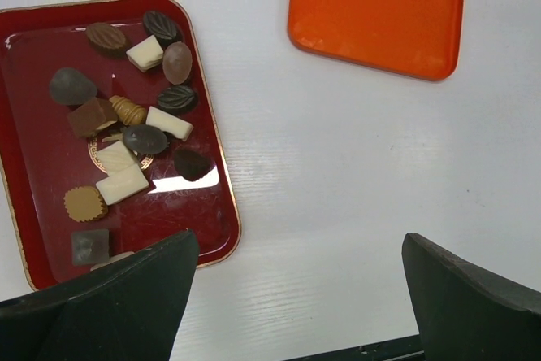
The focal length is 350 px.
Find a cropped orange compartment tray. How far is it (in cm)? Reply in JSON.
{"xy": [396, 36], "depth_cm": 37.0}
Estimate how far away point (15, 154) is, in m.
0.282
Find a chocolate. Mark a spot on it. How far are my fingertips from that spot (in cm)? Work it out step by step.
Where the fingertips would meet: pixel (300, 238), depth ≈ 14.9 cm
Chocolate: pixel (71, 87), depth ≈ 28.0 cm
Forward = object depth − fingertip depth = 28.0 − 14.9 = 13.1 cm
Right of the fingertips ≈ -18.9 cm
Down from the fingertips ≈ -10.6 cm
Total distance = √(forward² + right² + down²) = √(13.1² + (-18.9)² + (-10.6)²) = 25.3 cm
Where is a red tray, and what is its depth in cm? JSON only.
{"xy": [28, 41], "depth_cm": 29.4}
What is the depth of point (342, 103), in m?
0.355
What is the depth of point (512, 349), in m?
0.068
